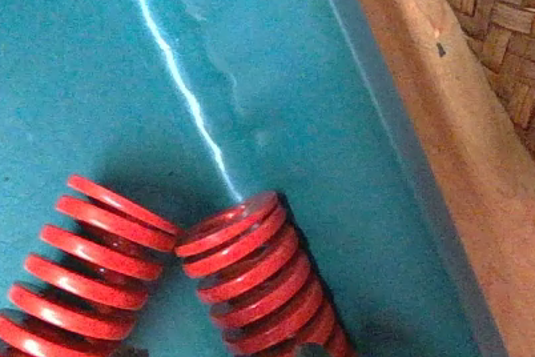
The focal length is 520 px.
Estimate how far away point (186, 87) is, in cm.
14.0
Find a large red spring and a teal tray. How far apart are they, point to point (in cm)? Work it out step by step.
Large red spring: at (72, 320), depth ≈ 11.0 cm
Teal tray: at (152, 33), depth ≈ 13.9 cm
Difference across the image ≈ 7.1 cm
Depth difference = 13.9 − 11.0 = 2.9 cm
Total distance = √(difference across the image² + depth difference²) = √(7.1² + 2.9²) = 7.7 cm
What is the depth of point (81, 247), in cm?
11.1
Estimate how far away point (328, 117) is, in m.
0.102
